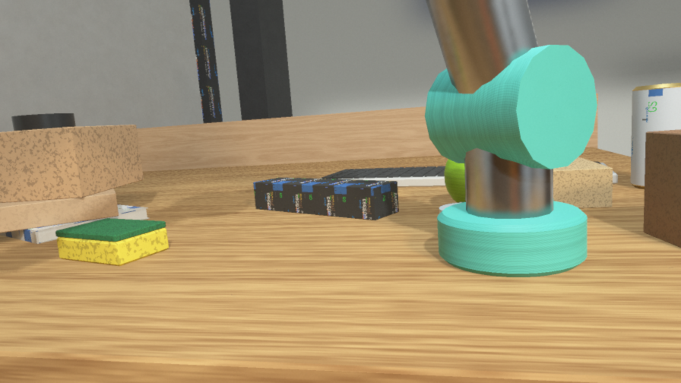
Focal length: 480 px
Query: How far from the camera would you say the box seen at (328, 197) is?
Result: Approximately 54.7 cm.
Query: Identify the one closer to the camera: the sponge seen at (112, 241) or point (320, 235).
Result: The sponge seen at (112, 241) is nearer.
Query: Give me the direct distance from the box seen at (328, 197) to the sponge seen at (112, 241).
Result: About 23.2 cm apart.
Query: Is the distance from the camera to point (393, 121) smaller than the distance from the camera to point (396, 175)?
Result: nope
Query: So how far away from us is point (590, 149) in this picture?
Result: Estimated at 108.2 cm.
Query: Distance from camera to point (169, 261): does it exceed 88 cm?
Result: nope
Query: Compute the depth of point (551, 69) in camera coordinates.
Result: I'd say 29.7 cm.
Query: Give me the depth of point (102, 337).
Result: Close to 26.6 cm.
